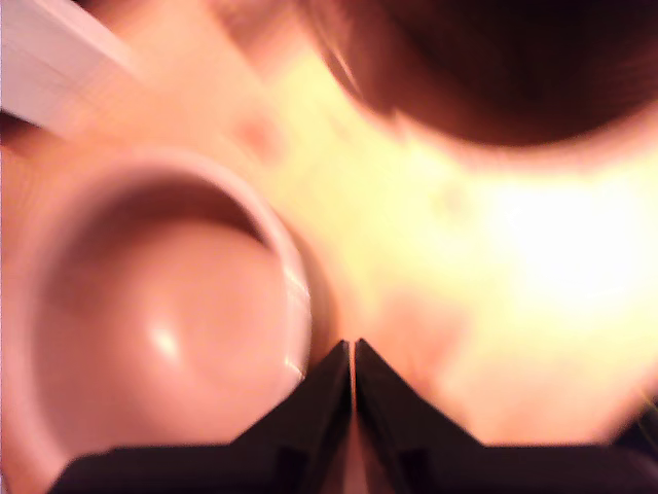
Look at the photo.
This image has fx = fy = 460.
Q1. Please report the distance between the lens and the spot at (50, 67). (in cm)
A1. About 39.3 centimeters.

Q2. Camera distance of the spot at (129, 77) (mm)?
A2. About 431 millimeters.

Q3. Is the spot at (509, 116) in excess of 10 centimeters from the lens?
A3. Yes.

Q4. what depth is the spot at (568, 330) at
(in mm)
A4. About 275 millimeters.

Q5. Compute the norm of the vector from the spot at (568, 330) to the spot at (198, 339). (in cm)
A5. About 24.7 centimeters.

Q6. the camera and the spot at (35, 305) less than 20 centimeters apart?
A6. No.

